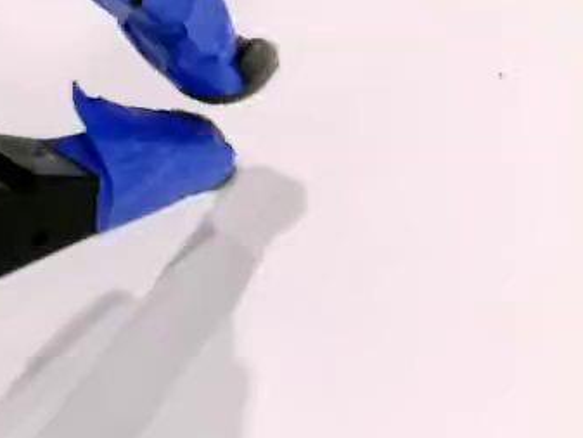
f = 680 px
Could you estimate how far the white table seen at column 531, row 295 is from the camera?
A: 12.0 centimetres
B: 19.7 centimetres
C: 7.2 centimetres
A
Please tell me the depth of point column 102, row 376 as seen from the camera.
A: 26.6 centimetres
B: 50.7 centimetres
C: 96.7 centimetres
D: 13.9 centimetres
D
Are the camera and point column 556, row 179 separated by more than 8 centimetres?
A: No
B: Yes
B
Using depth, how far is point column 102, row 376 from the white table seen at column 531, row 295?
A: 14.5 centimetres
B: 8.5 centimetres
B
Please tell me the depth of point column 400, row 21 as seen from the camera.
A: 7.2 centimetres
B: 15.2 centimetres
B
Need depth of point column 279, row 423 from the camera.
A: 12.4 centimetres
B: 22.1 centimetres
A
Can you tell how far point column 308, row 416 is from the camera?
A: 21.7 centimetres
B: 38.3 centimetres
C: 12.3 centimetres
C
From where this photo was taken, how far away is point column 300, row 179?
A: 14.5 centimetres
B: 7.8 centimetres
A
